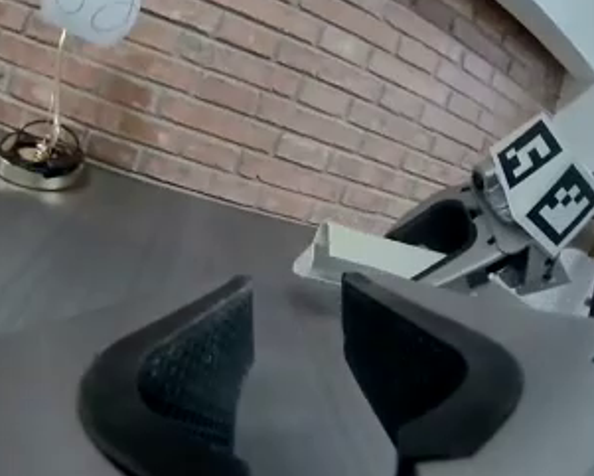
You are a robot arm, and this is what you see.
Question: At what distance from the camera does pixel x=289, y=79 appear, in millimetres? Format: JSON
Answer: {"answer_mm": 501}

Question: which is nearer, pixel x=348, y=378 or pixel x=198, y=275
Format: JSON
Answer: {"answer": "pixel x=348, y=378"}

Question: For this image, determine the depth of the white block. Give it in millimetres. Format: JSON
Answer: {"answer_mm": 258}

